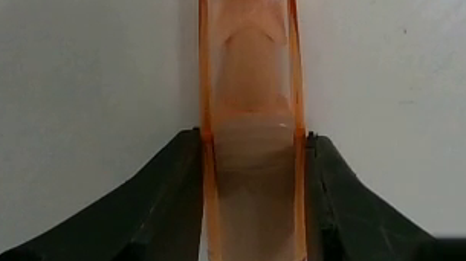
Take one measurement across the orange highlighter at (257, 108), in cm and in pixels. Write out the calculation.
True size: about 2.4 cm
Opposite edges: (200, 110), (302, 107)
Size in the image = sqrt((302 - 200)^2 + (110 - 107)^2) = 102 px
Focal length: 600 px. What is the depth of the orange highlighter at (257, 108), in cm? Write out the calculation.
Distance = focal length * true size / size in the image = 600 * 2.4 / 102 = 14.1 cm
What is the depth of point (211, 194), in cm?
13.9
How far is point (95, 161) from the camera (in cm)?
15.5
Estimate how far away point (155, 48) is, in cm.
14.6
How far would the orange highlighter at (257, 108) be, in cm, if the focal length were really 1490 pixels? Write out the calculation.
Distance = focal length * true size / size in the image = 1490 * 2.4 / 102 = 35.1 cm
